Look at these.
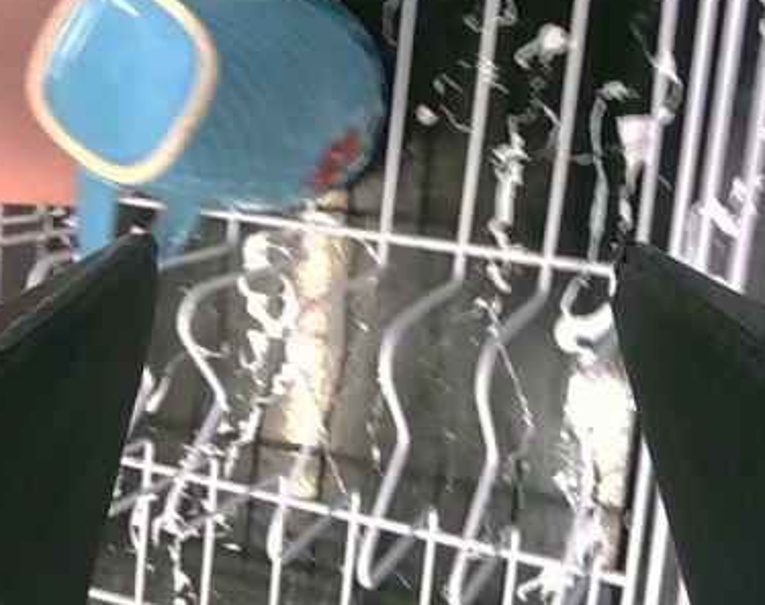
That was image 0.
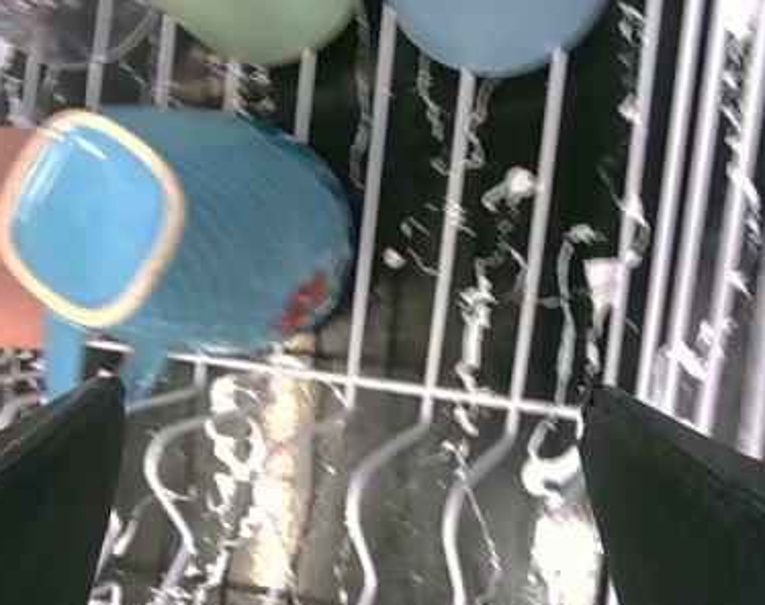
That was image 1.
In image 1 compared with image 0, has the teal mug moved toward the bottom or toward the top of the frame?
toward the bottom
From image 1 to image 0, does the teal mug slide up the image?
yes
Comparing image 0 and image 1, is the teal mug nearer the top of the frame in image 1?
no
